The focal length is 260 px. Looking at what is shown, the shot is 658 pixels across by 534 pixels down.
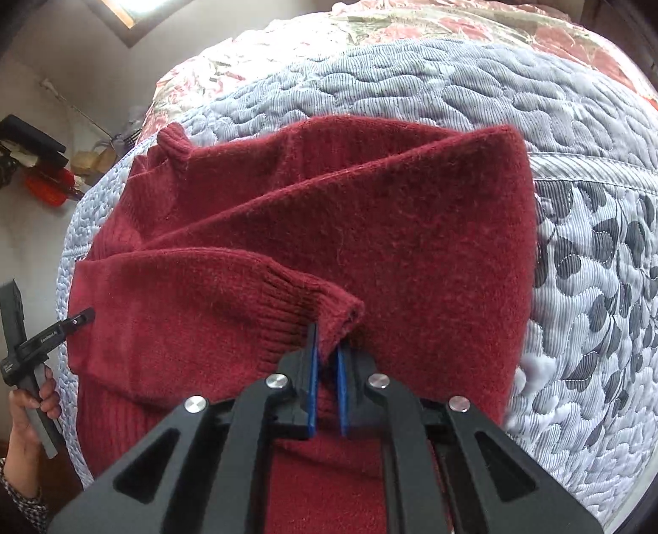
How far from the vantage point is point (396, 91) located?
0.404 ft

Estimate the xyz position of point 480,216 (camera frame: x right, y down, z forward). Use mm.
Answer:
(59, -20, 88)

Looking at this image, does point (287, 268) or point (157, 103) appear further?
point (157, 103)

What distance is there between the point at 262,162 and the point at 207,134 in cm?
9.3

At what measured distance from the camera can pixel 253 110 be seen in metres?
0.163

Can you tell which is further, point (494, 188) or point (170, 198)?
point (170, 198)

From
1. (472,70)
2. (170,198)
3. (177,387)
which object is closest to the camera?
(472,70)

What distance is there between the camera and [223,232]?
5.85 inches

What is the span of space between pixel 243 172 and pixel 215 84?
83.0cm

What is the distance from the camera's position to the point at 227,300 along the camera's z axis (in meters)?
0.144

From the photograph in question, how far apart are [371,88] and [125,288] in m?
0.260

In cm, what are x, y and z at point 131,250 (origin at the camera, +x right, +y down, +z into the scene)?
(-19.0, -1.7, 19.8)

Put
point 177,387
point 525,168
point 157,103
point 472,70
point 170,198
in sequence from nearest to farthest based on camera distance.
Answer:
point 525,168, point 472,70, point 177,387, point 170,198, point 157,103

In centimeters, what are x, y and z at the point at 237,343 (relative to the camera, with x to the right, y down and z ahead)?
(-5.5, 4.6, 14.4)

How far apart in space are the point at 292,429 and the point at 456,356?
7.2 centimetres

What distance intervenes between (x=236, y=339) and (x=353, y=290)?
7.9cm

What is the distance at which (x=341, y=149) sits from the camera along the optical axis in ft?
0.396

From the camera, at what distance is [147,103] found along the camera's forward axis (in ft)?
4.461

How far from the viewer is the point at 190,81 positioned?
0.713m

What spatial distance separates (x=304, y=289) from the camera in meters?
0.126

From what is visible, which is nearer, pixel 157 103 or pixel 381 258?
pixel 381 258

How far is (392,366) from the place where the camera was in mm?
108

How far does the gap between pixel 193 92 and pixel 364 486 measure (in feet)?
3.501
